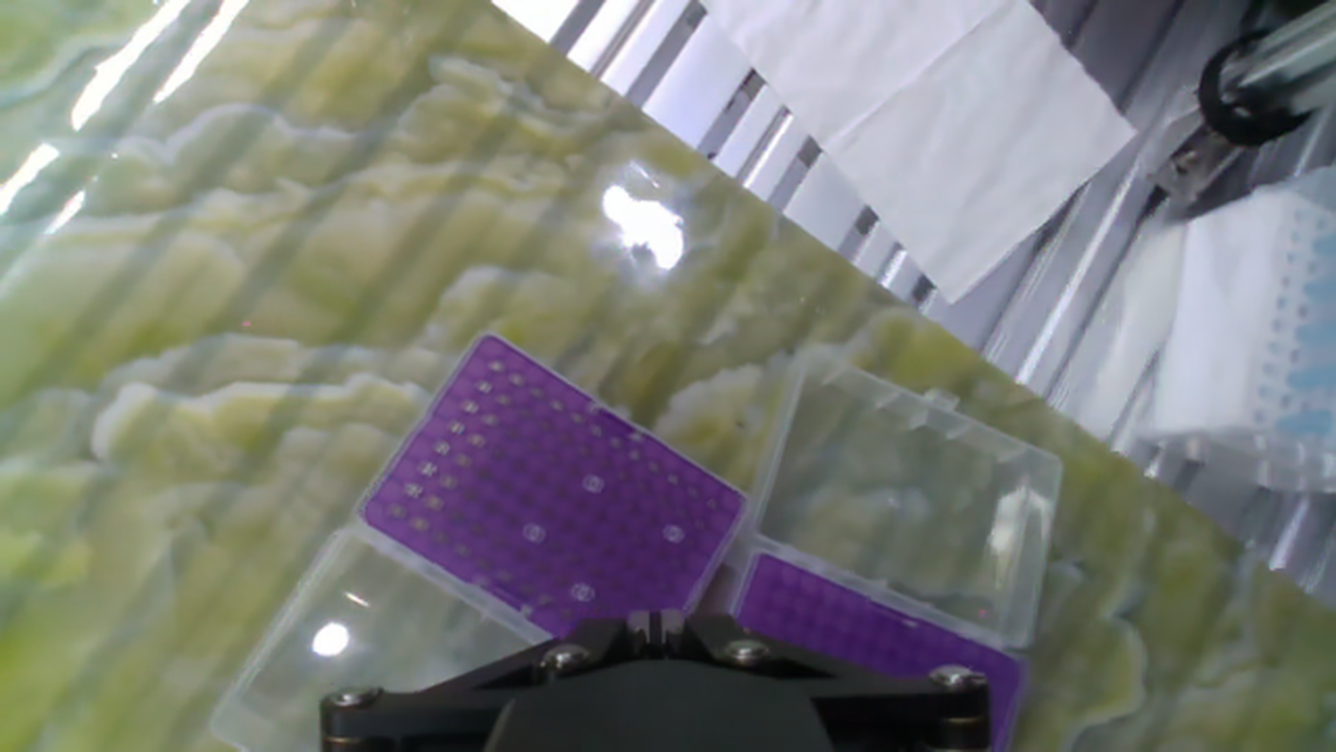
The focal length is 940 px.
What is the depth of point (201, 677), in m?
0.355
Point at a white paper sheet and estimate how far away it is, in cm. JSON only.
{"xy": [940, 92], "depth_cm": 45.9}
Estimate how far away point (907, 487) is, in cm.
42.6
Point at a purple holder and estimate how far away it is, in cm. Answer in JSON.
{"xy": [531, 494], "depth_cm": 34.6}
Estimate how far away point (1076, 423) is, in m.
0.452
